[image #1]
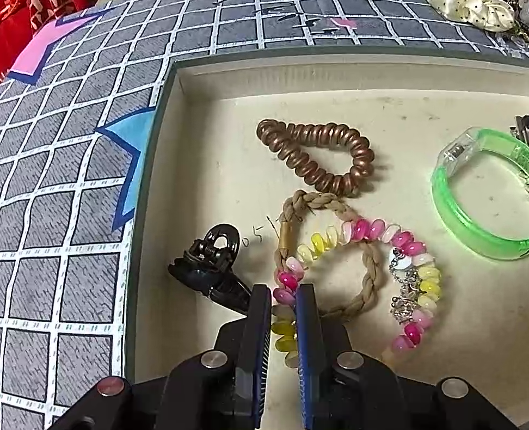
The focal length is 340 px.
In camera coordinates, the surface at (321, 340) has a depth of 8.8 cm.
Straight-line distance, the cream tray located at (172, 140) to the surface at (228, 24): 16.4 cm.
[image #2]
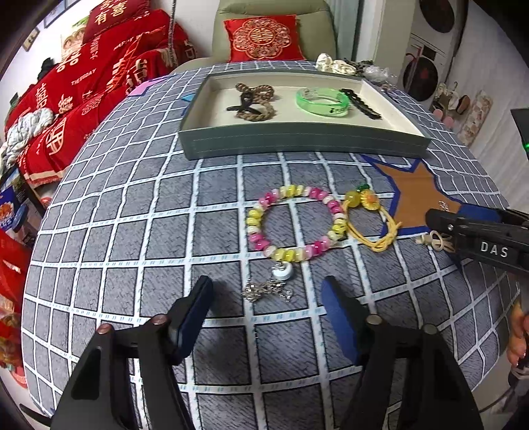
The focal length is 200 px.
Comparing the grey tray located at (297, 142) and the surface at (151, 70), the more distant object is the surface at (151, 70).
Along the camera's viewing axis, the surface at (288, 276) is 12.2 cm out.
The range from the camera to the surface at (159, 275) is 12.5 cm.
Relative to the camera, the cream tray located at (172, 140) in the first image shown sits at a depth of 17.2 cm.
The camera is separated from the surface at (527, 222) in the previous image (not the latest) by 14.5 cm.
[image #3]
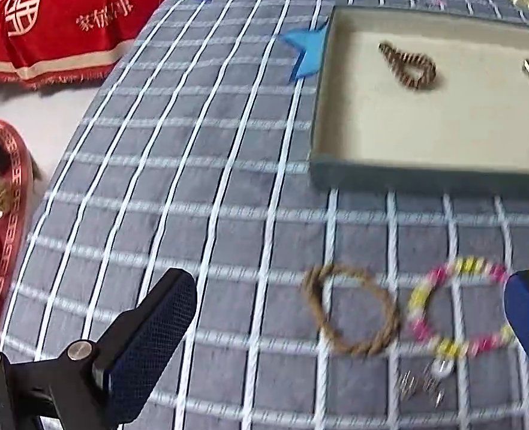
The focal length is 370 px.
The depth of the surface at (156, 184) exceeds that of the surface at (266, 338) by 7.2 cm.
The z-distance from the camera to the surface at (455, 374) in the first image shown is 11.4 cm.
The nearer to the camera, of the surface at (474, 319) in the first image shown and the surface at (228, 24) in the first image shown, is the surface at (474, 319) in the first image shown.
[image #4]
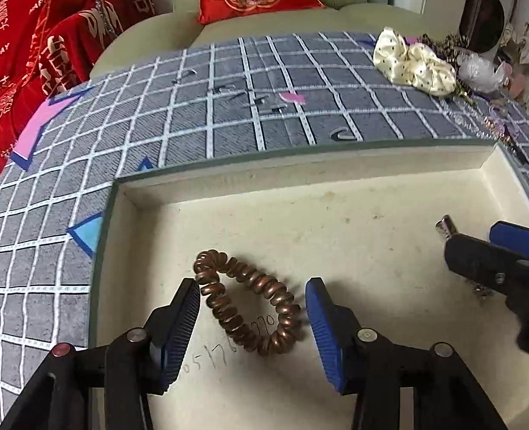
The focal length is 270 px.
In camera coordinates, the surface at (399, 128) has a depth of 20.1 cm.
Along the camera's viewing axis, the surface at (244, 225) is 15.8 cm out.
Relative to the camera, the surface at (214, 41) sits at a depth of 57.7 cm.
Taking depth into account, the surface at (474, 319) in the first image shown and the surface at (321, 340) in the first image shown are 8.7 cm apart.
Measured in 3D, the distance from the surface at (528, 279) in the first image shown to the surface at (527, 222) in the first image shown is 3.5 cm.
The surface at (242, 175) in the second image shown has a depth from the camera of 17.2 cm.
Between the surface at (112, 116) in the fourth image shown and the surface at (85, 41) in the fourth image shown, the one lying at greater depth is the surface at (85, 41) in the fourth image shown.
